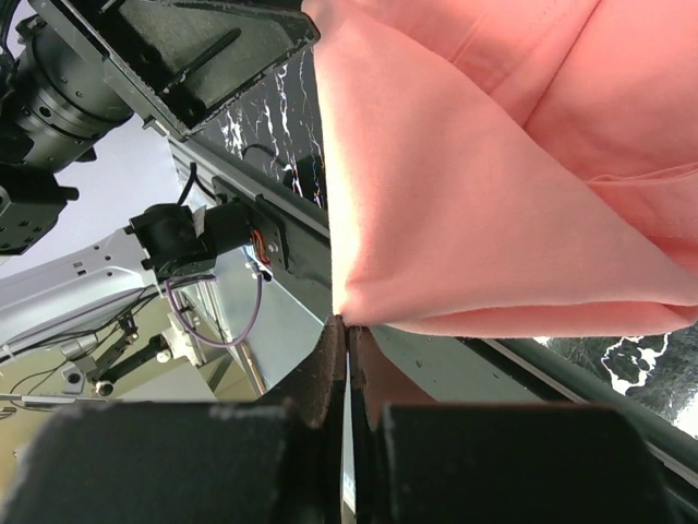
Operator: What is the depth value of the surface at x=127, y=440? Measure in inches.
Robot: ~1.3 in
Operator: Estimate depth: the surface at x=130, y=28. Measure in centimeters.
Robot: ~19.1 cm
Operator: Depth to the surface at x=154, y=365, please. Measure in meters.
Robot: ~1.490 m
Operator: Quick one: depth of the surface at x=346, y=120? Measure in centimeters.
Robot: ~19.3 cm
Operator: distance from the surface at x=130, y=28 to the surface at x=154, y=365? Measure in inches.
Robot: ~59.0 in
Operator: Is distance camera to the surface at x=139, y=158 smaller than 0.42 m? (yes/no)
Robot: no
